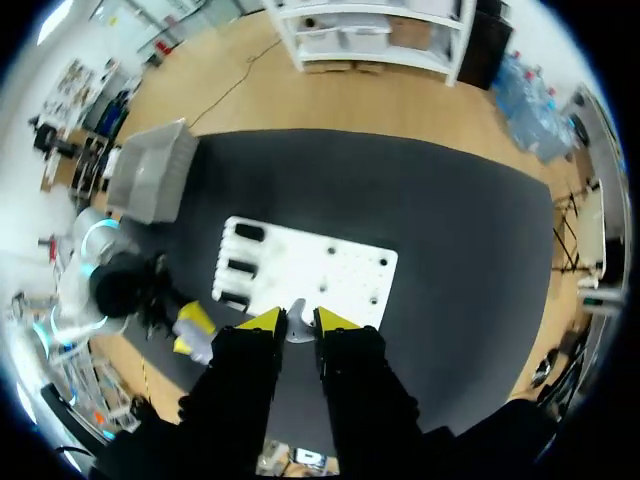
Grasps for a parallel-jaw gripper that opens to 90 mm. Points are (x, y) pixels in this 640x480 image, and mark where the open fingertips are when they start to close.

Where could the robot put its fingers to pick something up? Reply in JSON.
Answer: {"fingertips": [[242, 277], [248, 255]]}

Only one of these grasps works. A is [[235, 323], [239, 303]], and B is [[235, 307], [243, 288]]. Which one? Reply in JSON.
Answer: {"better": "B", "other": "finger_hits_object"}

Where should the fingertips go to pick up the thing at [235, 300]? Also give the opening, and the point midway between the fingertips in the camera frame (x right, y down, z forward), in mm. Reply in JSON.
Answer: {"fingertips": [[237, 308], [241, 287]], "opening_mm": 40, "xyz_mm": [-118, 112, 342]}

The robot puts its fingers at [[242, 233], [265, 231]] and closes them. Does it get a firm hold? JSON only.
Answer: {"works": false, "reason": "too_narrow"}

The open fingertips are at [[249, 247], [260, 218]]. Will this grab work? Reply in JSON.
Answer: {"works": true}

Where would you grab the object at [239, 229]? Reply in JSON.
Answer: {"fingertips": [[250, 245], [256, 219]]}

